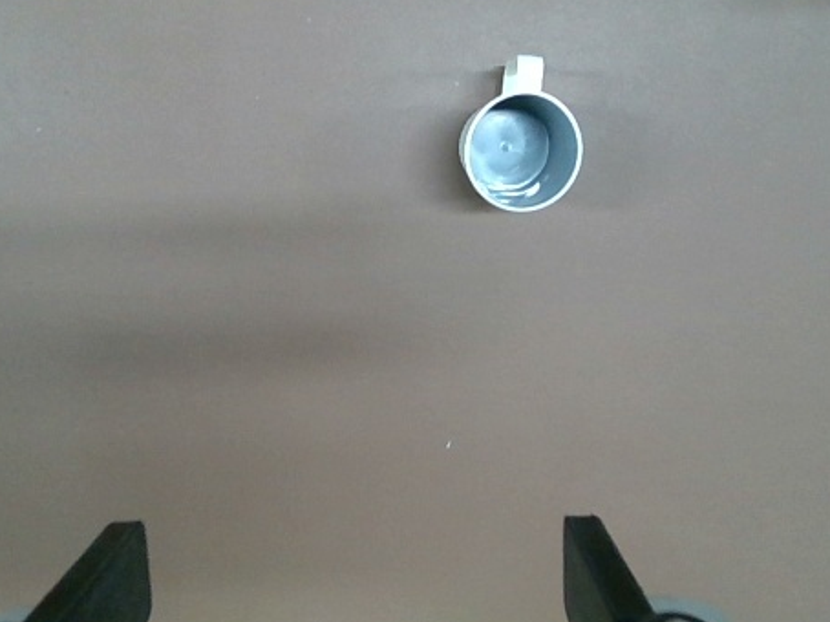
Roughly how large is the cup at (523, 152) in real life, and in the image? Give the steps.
Actual size ≈ 9.6 cm
Edge pixels: (494, 98), (551, 203)
Size in pixels = √((551 - 494)² + (203 - 98)²) = 119 px
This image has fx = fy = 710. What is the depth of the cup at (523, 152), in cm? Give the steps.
Distance = focal length · actual size / size in pixels = 710 · 9.6 / 119 = 57.3 cm
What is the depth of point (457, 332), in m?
0.614
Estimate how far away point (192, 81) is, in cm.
57.4
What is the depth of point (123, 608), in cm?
13.7
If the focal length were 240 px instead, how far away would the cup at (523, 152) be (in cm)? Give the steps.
Distance = focal length · actual size / size in pixels = 240 · 9.6 / 119 = 19.4 cm
